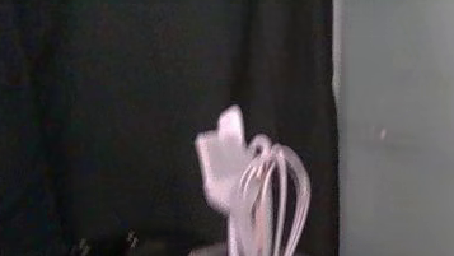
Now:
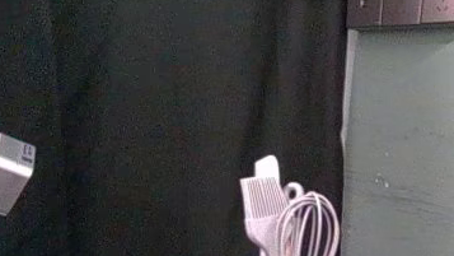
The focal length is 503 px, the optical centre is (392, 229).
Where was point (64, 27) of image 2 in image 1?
out of view
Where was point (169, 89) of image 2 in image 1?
[144, 40]
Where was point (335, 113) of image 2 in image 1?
[324, 58]
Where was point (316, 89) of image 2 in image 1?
[302, 33]
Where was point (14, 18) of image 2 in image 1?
out of view
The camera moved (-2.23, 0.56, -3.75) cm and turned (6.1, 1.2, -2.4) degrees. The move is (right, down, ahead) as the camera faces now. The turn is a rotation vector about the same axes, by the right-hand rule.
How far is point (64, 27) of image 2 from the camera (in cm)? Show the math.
Same point in image 1: out of view, so can't triangulate
Depth ≈ 72.4 cm
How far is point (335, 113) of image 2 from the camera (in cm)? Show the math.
Same point in image 1: (324, 58)
Lens distortion: small
Without the rotation = (324, 58) rotated by (-6.1, -1.2, 2.4) degrees = (321, 113)
Shift in x = 321 - 335 = -14 px
Pixels from centre = 321 - 392 = -71 px
Depth = (focal length × move right - pixels from centre × move ahead) / shift = (503 × (-2.23) - (-71) × (-3.75)) / (-14) = (-1121.69 - 266.25) / (-14) = -1387.94 / (-14) = 99.1 cm
